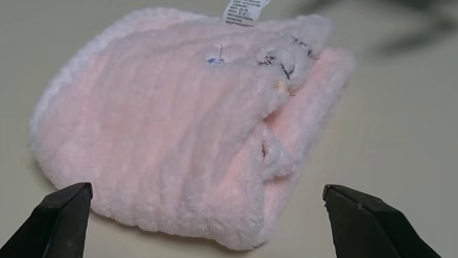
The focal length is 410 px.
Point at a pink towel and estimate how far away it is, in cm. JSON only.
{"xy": [191, 115], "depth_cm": 21.3}
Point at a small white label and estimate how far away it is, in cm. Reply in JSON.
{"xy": [246, 4], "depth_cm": 27.6}
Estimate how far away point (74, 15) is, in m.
0.369
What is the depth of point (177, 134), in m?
0.213
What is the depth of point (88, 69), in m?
0.241
